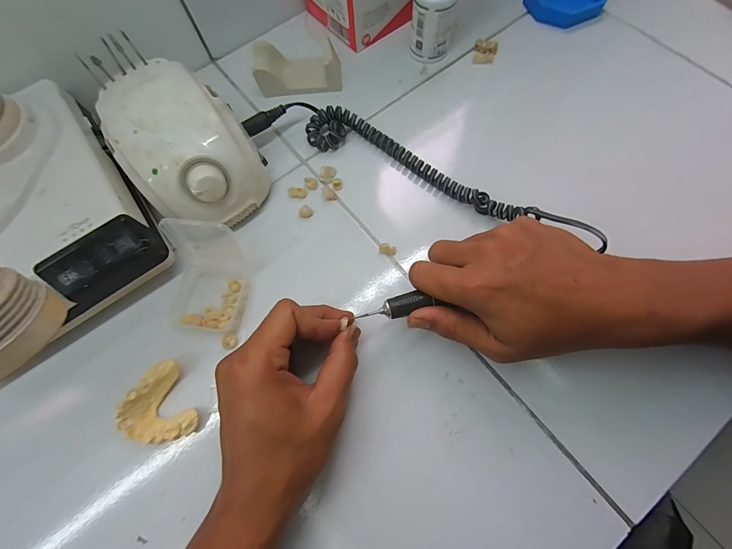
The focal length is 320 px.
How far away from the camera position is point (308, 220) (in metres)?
0.314

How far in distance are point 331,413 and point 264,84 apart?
33.8cm

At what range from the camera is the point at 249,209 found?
0.995 ft

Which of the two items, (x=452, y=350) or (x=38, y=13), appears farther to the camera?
(x=38, y=13)

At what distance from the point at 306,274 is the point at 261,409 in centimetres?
13.7

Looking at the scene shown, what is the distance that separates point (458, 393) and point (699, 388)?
179 mm

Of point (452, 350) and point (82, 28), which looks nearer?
point (452, 350)

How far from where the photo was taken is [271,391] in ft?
0.631

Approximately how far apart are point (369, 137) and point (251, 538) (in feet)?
1.100

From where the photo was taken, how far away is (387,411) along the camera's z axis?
25.6cm

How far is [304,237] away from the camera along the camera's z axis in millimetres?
311

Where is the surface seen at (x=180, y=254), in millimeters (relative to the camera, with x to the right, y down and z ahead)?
(-166, -18, 287)

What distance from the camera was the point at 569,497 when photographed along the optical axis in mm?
231

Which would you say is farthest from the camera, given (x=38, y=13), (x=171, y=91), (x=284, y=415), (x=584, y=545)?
(x=38, y=13)

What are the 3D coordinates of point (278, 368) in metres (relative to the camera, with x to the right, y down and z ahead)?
(-0.055, 0.059, 0.201)

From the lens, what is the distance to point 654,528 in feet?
1.284

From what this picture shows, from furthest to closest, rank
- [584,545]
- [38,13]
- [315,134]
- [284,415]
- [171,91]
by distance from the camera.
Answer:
[38,13], [315,134], [171,91], [584,545], [284,415]

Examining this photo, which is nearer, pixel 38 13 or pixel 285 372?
pixel 285 372

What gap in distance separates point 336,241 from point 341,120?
130 mm

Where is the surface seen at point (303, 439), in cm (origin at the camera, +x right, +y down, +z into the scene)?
(-3.7, 9.8, 19.2)

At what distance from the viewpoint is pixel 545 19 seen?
384mm

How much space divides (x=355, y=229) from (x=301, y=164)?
95mm

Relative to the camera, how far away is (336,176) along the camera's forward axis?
0.328 m
